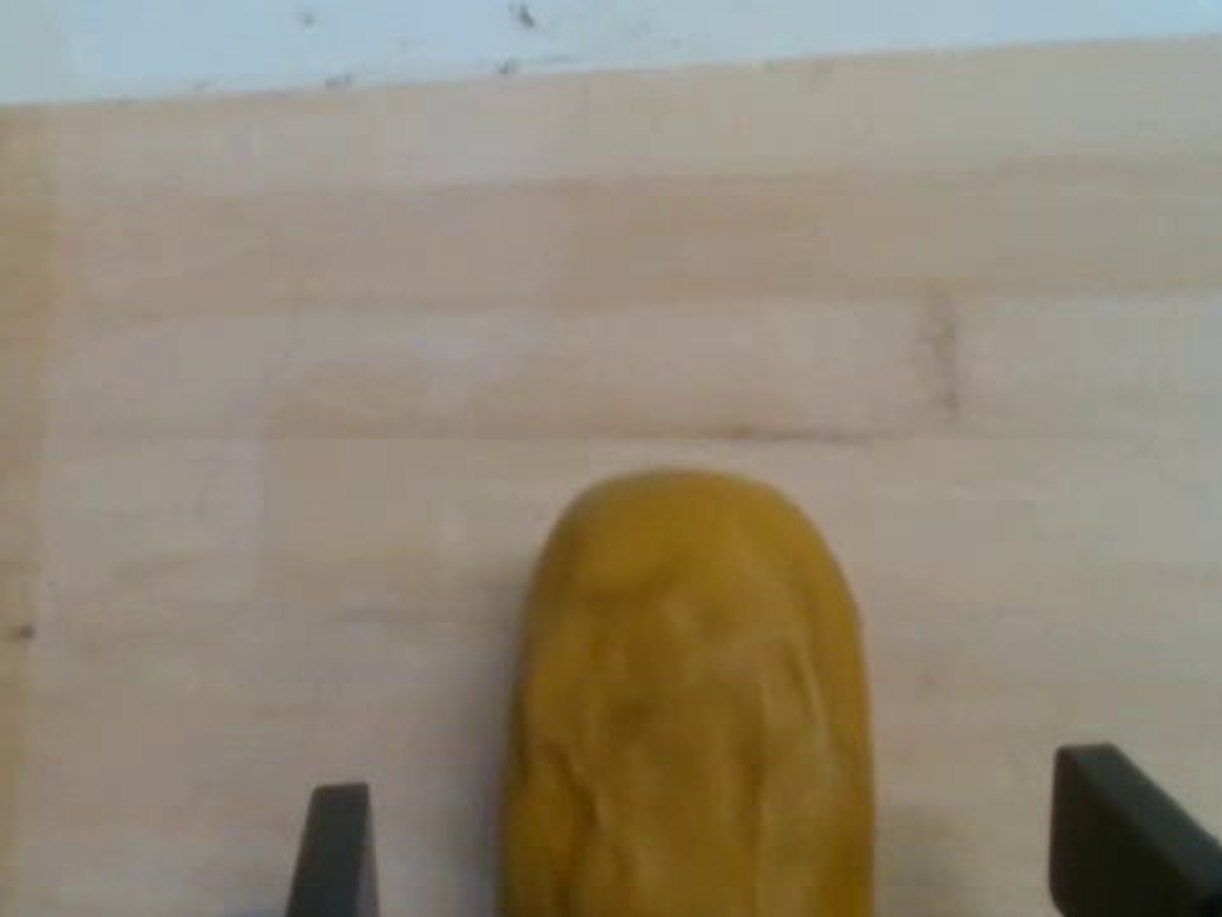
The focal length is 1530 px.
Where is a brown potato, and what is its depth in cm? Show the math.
Location: (692, 750)
Endpoints: (504, 769), (872, 769)
Size in pixels = 872 - 504 = 368 px
Real size ~ 4.8 cm
Distance from the camera = focal length * real size / size in pixels = 1530 * 4.8 / 368 = 20.0 cm
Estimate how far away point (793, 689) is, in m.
0.202
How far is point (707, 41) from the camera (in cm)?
29.1
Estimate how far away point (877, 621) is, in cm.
25.0
